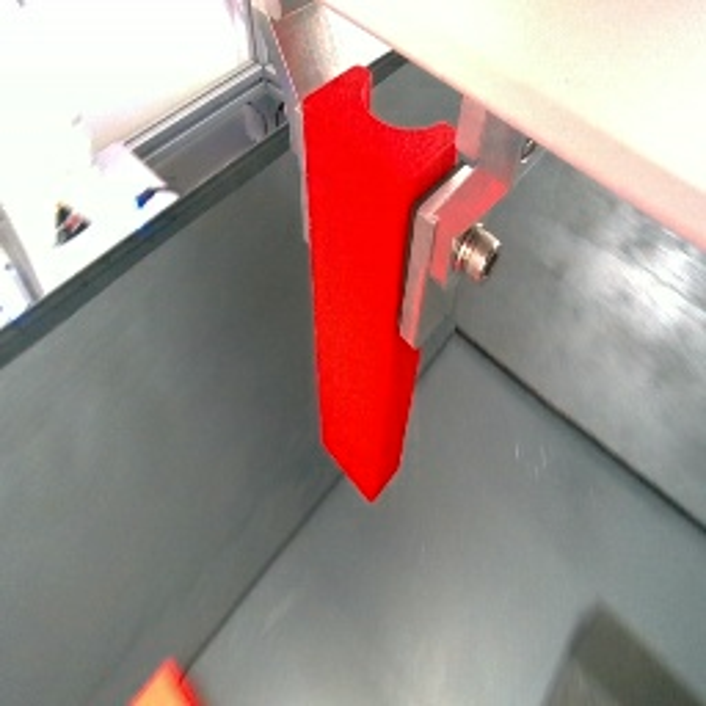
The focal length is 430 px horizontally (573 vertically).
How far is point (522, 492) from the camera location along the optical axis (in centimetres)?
39.5

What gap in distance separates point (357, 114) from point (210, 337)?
24.2 centimetres

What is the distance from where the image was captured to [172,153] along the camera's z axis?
0.740 metres

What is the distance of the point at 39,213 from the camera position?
390 millimetres

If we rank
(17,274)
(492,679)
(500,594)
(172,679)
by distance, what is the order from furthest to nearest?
(17,274)
(500,594)
(492,679)
(172,679)

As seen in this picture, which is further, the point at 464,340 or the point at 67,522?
the point at 464,340

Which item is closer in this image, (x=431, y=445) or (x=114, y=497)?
(x=114, y=497)

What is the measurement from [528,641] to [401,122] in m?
0.369

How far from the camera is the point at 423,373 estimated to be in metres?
0.460

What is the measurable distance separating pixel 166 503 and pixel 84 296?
0.128 m

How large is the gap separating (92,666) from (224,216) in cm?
26.2

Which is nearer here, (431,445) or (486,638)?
(486,638)

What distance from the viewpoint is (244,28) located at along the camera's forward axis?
822mm

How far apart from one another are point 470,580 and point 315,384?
0.181m

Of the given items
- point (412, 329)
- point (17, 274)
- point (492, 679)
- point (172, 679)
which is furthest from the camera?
point (17, 274)

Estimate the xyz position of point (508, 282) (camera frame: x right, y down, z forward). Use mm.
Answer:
(171, -57, 450)

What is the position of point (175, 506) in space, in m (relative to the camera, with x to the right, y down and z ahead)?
(-0.128, 0.085, 0.325)

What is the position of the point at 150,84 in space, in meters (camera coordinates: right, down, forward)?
(-0.333, -0.349, 0.732)

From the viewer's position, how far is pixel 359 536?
1.248ft

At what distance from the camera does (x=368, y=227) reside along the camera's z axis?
0.441 ft

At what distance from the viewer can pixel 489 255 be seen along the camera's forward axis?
0.113 metres

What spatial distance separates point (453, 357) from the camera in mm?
470

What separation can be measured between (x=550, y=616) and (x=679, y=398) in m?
0.184
